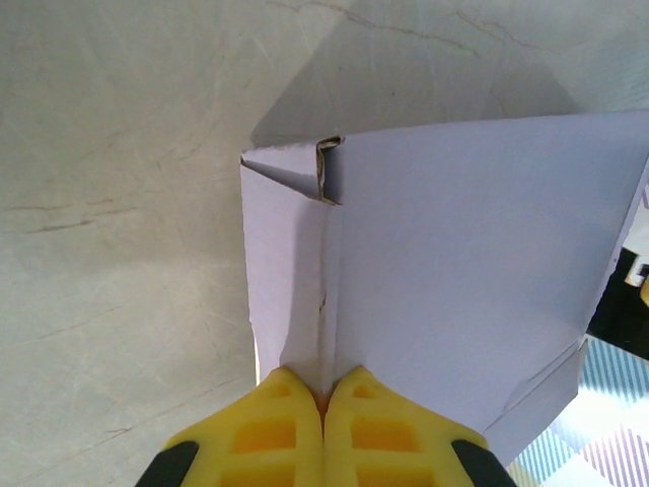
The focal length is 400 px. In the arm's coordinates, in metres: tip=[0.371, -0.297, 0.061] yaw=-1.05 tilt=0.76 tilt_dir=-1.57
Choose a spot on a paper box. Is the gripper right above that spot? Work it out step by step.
Paper box: at (438, 258)
Going straight down, the gripper lands at: (272, 337)
Gap right in the picture ≈ 0.039 m
Gap up in the picture ≈ 0.018 m
Picture right, in the arm's axes = (cos(yaw), sin(yaw)) = (cos(-1.05), sin(-1.05)) = (0.498, -0.867)
Picture up, in the arm's axes = (-sin(yaw), cos(yaw)) = (0.867, 0.498)
Move = gap right × picture right + gap up × picture up = 0.039 × (0.498, -0.867) + 0.018 × (0.867, 0.498) = (0.035, -0.025) m
Goal = tip + move = (0.371, -0.297) + (0.035, -0.025) = (0.406, -0.322) m
Distance to move = √(0.035² + (-0.025)²) = 0.043 m
Lined up (within 0.02 m)? 0.043 ≥ 0.02, so no
